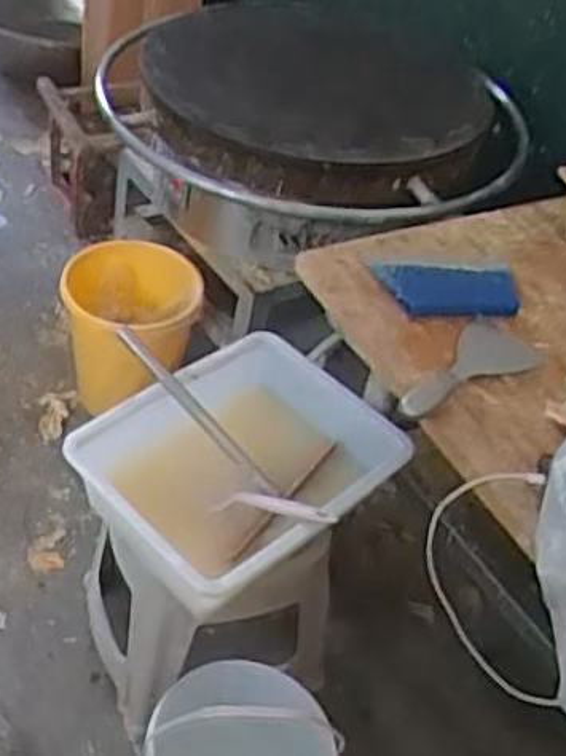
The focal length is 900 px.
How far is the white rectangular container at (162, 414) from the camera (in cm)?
110.4
